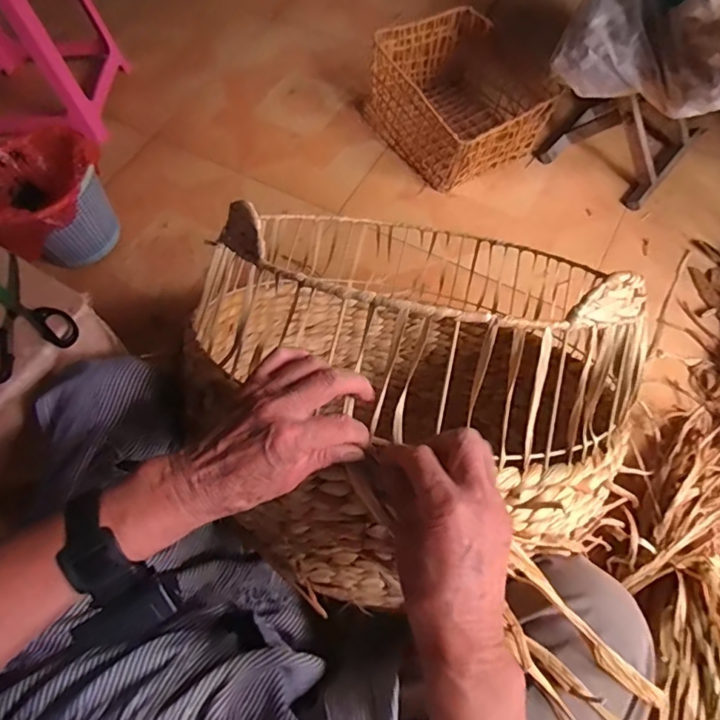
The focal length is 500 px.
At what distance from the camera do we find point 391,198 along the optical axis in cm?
119.8

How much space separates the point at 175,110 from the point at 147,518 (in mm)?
1303

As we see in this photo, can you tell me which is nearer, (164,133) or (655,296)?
(655,296)

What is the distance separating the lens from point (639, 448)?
93.1cm

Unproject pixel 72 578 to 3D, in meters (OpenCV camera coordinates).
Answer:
(-0.192, 0.145, 0.332)

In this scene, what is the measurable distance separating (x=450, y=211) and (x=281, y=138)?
494mm

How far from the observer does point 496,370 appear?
84.8 cm

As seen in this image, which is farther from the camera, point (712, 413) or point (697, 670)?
point (712, 413)

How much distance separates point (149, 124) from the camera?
1.290 meters

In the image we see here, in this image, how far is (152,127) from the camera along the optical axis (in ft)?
4.234

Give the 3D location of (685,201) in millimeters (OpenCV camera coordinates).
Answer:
(754, -371, 1170)

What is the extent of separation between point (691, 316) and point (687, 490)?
0.392 metres

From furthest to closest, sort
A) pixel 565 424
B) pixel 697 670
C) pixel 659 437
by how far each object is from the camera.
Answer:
1. pixel 659 437
2. pixel 697 670
3. pixel 565 424

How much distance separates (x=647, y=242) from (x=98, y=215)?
3.988ft

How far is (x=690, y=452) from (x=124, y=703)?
923 mm

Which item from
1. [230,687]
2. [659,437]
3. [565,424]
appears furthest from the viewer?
[659,437]

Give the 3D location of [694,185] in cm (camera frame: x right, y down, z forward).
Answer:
(78.4, -41.2, 118.3)

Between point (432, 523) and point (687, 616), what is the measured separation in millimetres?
653

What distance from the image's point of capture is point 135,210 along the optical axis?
1.175 m

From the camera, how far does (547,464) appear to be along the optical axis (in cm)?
44.4

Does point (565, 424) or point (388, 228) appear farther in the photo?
point (388, 228)

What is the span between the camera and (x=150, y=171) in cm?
124.3

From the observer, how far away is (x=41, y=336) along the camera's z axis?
1.939ft
